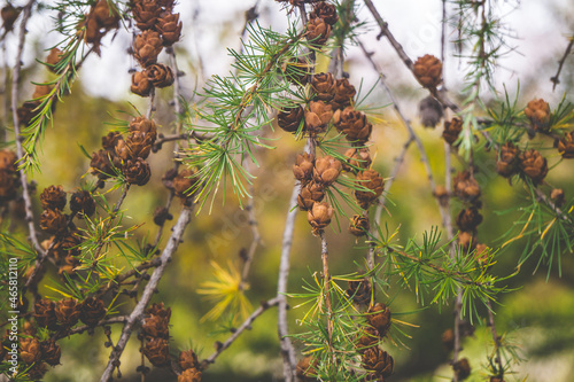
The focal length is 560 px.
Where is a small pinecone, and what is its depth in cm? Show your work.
Pixel: (371, 185)
Opposite edges: (363, 209), (373, 170)
Size in pixels = √((373 - 363)² + (209 - 170)²) = 40 px
Real size ≈ 2.2 cm
Distance = focal length × real size / size in pixels = 560 × 2.2 / 40 = 30.8 cm
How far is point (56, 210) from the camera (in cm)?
34.5
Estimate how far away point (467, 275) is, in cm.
30.9
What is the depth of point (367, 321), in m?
0.302
